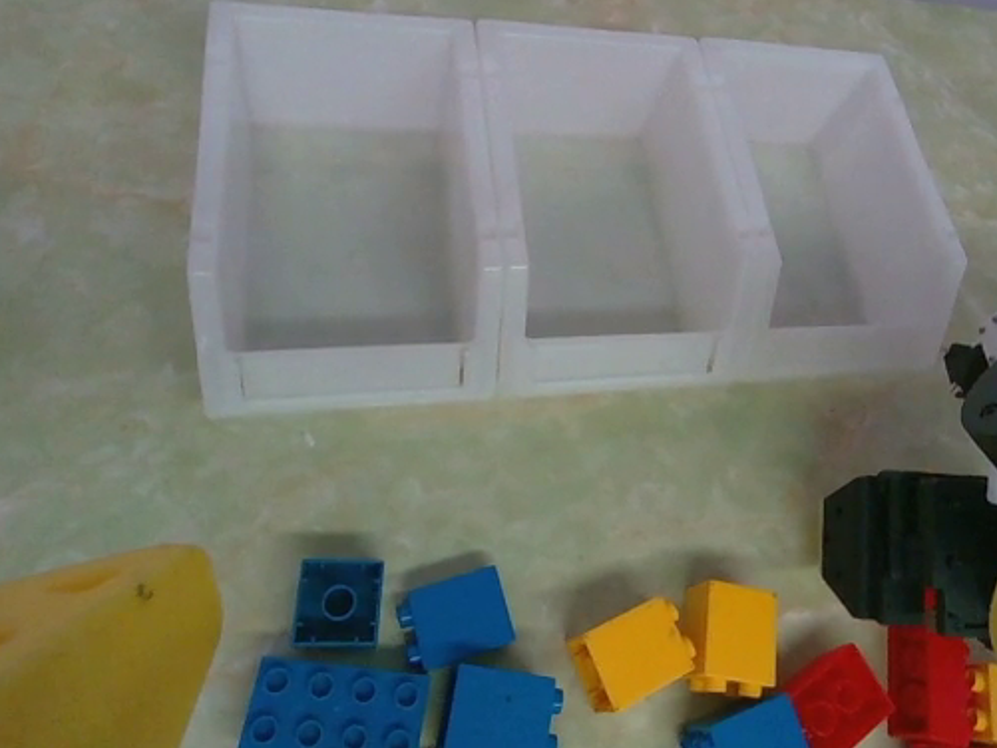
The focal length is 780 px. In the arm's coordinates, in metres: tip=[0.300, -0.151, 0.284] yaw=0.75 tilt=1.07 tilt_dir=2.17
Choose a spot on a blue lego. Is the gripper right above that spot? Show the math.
Blue lego: at (500, 713)
Where the gripper would land: (426, 681)
Gap right in the image ~ 0.029 m
Gap up in the image ~ -0.010 m
Image right, in the arm's axes = (cos(yaw), sin(yaw)) = (cos(0.75), sin(0.75)) = (0.732, 0.682)
Image up, in the arm's axes = (-sin(yaw), cos(yaw)) = (-0.682, 0.732)
Move = gap right * image right + gap up * image up = 0.029 * (0.732, 0.682) + (-0.010) * (-0.682, 0.732) = (0.028, 0.012) m
Goal = tip + move = (0.300, -0.151) + (0.028, 0.012) = (0.328, -0.139) m
Distance to move = sqrt(0.028**2 + 0.012**2) = 0.030 m
Lined up (within 0.02 m)? 0.030 >= 0.02, so no
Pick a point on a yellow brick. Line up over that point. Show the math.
Yellow brick: at (631, 653)
Where the gripper would land: (426, 681)
Gap right in the image ~ 0.080 m
Gap up in the image ~ 0.013 m
Image right, in the arm's axes = (cos(yaw), sin(yaw)) = (cos(0.75), sin(0.75)) = (0.732, 0.682)
Image up, in the arm's axes = (-sin(yaw), cos(yaw)) = (-0.682, 0.732)
Move = gap right * image right + gap up * image up = 0.080 * (0.732, 0.682) + 0.013 * (-0.682, 0.732) = (0.050, 0.064) m
Goal = tip + move = (0.300, -0.151) + (0.050, 0.064) = (0.350, -0.087) m
Distance to move = sqrt(0.050**2 + 0.064**2) = 0.081 m
Lined up before moving (within 0.02 m)? 0.081 >= 0.02, so no
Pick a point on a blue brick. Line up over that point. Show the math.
Blue brick: at (313, 711)
Where the gripper would land: (426, 681)
Gap right in the image ~ -0.040 m
Gap up in the image ~ -0.012 m
Image right, in the arm's axes = (cos(yaw), sin(yaw)) = (cos(0.75), sin(0.75)) = (0.732, 0.682)
Image up, in the arm's axes = (-sin(yaw), cos(yaw)) = (-0.682, 0.732)
Move = gap right * image right + gap up * image up = -0.040 * (0.732, 0.682) + (-0.012) * (-0.682, 0.732) = (-0.021, -0.036) m
Goal = tip + move = (0.300, -0.151) + (-0.021, -0.036) = (0.279, -0.187) m
Distance to move = sqrt((-0.021)**2 + (-0.036)**2) = 0.042 m
Lined up before moving (within 0.02 m)? 0.042 >= 0.02, so no
